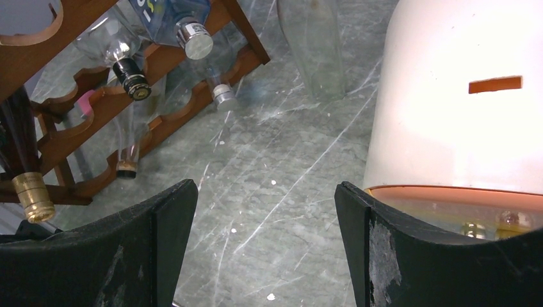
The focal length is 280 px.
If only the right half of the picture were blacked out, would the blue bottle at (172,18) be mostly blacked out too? no
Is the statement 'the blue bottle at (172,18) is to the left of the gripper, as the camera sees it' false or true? true
